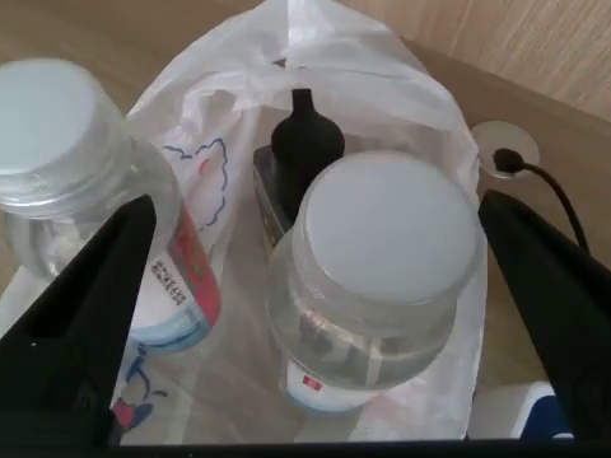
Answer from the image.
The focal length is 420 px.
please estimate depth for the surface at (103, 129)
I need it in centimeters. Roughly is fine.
11 centimeters
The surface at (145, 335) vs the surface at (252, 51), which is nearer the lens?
The surface at (145, 335)
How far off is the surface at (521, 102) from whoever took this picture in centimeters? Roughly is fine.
36 centimeters
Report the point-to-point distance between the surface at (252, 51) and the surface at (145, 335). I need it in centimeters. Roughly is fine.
16 centimeters
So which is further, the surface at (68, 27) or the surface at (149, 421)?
The surface at (68, 27)
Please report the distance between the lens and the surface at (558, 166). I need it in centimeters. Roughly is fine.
33 centimeters
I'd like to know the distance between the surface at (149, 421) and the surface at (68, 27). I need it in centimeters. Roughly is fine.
37 centimeters
